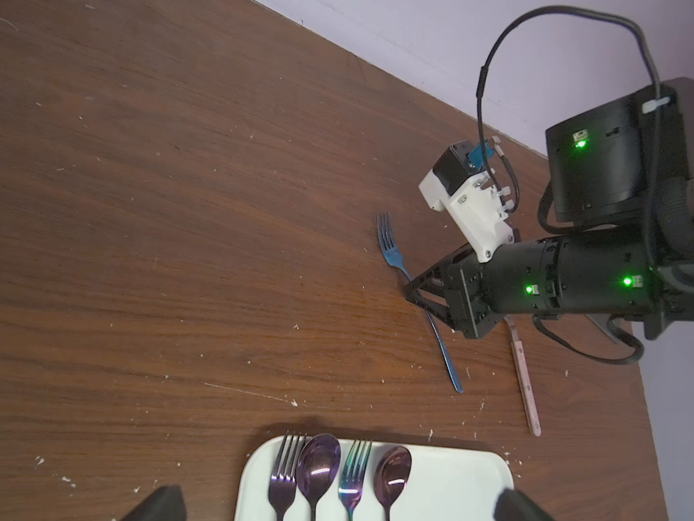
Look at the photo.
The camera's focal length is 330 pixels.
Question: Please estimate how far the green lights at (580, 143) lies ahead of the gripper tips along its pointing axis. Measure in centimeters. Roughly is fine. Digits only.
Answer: 17

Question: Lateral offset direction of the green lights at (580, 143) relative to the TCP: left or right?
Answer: right

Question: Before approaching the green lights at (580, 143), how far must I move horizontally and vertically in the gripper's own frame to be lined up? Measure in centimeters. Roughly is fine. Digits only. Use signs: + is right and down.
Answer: (16, -8)

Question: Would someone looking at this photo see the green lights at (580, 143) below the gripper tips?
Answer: no

